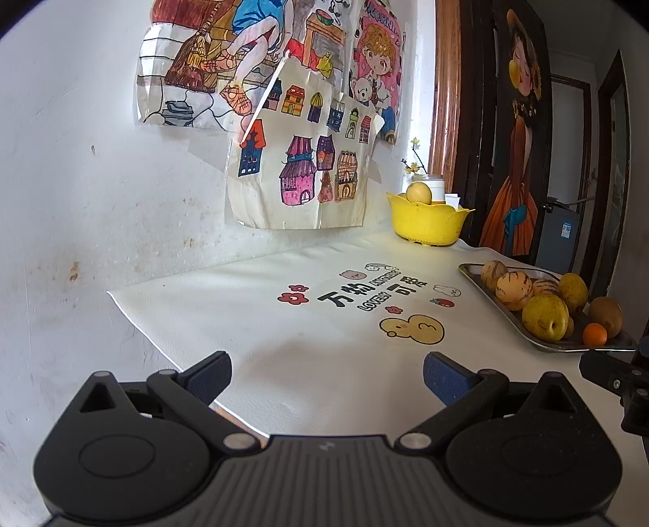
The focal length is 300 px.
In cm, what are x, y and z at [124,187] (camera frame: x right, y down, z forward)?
(-20.8, -9.7, 24.6)

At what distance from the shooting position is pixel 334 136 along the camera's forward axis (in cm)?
49.6

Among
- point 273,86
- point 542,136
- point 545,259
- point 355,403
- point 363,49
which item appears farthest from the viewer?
point 545,259

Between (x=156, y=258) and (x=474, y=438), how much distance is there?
34.1cm

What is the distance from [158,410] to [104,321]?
0.857 feet

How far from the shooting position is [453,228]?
629 mm

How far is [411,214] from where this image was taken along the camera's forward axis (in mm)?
627

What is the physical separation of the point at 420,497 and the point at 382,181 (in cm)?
72.4

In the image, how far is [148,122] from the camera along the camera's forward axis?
0.239 m

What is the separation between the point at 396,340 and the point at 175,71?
14.14 inches

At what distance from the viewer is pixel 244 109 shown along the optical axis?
333mm

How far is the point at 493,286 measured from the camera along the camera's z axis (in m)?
0.375

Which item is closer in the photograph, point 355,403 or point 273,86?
point 355,403

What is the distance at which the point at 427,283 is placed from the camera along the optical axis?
41.4 cm

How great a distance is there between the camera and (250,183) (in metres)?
0.381

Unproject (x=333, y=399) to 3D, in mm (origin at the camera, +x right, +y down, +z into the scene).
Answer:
(4, 72, 175)

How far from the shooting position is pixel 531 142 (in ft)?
3.426

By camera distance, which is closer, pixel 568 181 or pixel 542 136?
pixel 542 136

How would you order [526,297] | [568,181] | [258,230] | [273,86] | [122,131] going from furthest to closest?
[568,181]
[258,230]
[273,86]
[526,297]
[122,131]

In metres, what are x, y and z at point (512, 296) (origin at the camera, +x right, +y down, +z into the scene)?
(0.229, 0.018, 0.321)

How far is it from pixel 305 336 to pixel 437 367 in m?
0.140

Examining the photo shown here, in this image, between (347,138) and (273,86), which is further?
(347,138)

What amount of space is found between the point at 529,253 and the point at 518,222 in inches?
11.46
